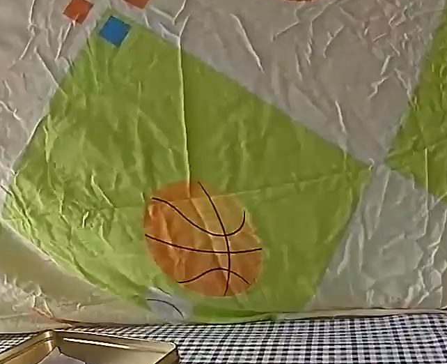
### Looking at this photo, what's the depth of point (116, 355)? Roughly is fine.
about 43 centimetres

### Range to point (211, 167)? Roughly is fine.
about 55 centimetres

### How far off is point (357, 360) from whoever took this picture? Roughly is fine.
about 43 centimetres

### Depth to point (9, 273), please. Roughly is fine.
about 61 centimetres

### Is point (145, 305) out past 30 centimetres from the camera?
yes

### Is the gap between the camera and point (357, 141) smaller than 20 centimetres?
no

